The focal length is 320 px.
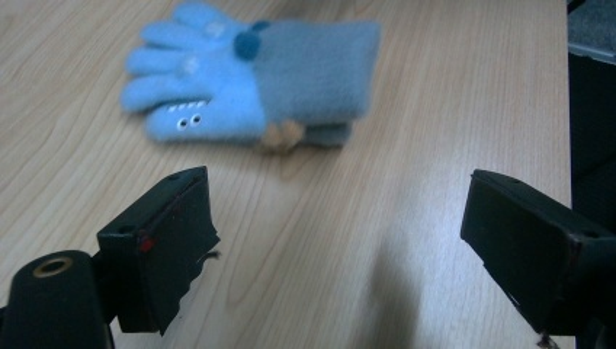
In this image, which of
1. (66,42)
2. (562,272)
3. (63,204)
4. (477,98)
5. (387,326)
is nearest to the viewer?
(562,272)

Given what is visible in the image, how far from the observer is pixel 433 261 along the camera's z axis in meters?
0.130

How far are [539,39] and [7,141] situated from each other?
30.8 cm

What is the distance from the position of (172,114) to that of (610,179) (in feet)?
0.829

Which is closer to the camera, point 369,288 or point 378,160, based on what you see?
point 369,288

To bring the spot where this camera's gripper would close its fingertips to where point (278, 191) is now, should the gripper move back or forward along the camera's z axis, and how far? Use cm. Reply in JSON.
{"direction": "forward", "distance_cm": 3.4}

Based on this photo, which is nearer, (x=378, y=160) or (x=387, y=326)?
(x=387, y=326)

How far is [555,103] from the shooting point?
0.552 ft

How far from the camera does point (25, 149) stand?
16.2 cm

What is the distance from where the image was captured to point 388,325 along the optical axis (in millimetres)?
119

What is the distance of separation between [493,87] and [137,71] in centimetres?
19.5

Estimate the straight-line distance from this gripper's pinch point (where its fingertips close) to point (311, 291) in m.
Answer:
0.042

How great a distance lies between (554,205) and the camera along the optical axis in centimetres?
7.3

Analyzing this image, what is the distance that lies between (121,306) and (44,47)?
0.701ft

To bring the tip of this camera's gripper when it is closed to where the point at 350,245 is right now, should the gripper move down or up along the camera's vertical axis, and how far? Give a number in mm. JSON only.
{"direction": "down", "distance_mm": 22}

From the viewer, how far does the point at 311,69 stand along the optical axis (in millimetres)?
138

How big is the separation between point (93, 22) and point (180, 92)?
0.377 ft

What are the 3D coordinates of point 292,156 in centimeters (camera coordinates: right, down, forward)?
(-0.8, -0.9, 15.6)

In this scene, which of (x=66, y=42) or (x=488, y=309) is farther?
(x=66, y=42)

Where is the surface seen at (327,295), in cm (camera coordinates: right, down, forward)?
(0.8, 4.8, 12.5)

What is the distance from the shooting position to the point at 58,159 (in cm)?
15.9

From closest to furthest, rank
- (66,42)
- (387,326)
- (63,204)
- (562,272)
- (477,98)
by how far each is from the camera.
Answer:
(562,272) < (387,326) < (63,204) < (477,98) < (66,42)

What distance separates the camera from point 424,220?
0.139 metres

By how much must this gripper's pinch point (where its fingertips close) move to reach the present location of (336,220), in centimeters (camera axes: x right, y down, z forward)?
(0.3, 1.3, 2.7)

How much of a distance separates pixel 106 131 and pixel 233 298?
0.113 meters

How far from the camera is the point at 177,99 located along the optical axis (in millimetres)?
158

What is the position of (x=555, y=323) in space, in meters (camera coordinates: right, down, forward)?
(0.053, 0.032, 0.067)
